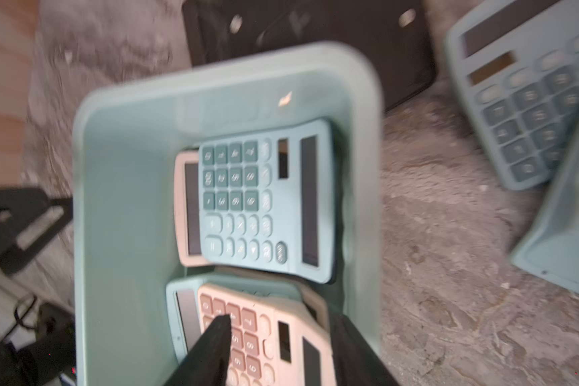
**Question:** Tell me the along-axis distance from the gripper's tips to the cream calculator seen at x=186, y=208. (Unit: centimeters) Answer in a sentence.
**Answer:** Looking down the gripper's axis, the fingertips are behind the cream calculator seen at x=186, y=208 by 13.8 cm.

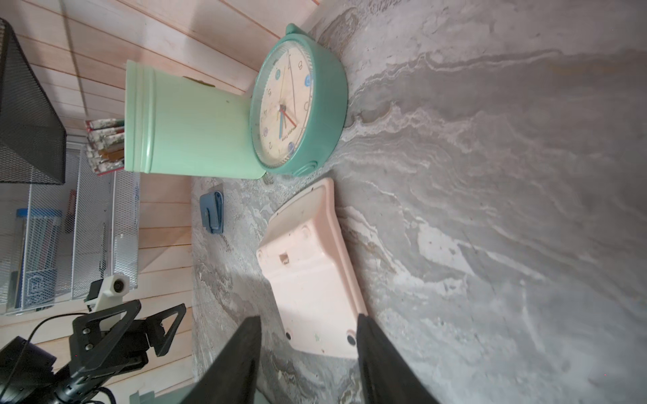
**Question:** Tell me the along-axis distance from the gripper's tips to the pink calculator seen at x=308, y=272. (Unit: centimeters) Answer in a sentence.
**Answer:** Looking down the gripper's axis, the fingertips are behind the pink calculator seen at x=308, y=272 by 9.3 cm.

